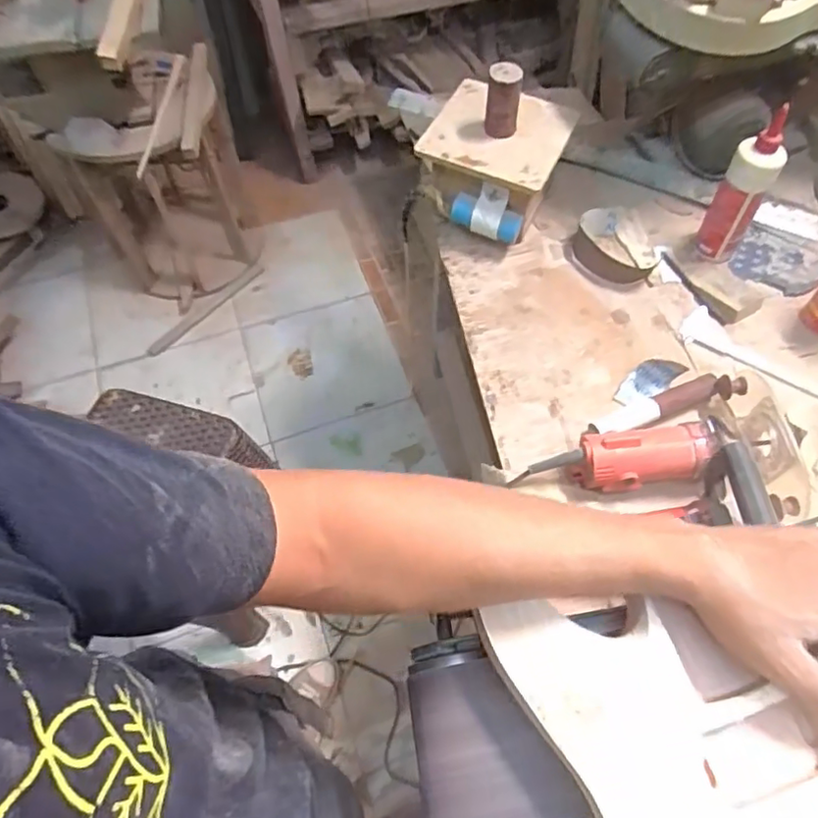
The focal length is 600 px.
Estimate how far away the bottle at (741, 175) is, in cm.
88.4
